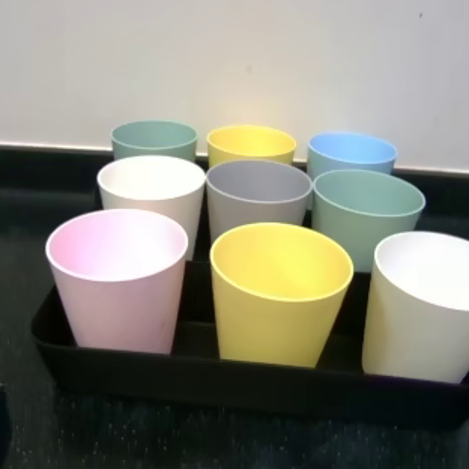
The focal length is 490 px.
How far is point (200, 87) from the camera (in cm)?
45.8
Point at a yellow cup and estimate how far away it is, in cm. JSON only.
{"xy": [280, 265], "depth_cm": 30.3}
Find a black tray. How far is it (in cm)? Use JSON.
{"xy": [187, 378], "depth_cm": 27.1}
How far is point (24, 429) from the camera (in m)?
0.27
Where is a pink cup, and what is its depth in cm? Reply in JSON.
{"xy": [116, 247], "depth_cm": 30.1}
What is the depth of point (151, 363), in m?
0.26
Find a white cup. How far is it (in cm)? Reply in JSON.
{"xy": [447, 289], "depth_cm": 28.9}
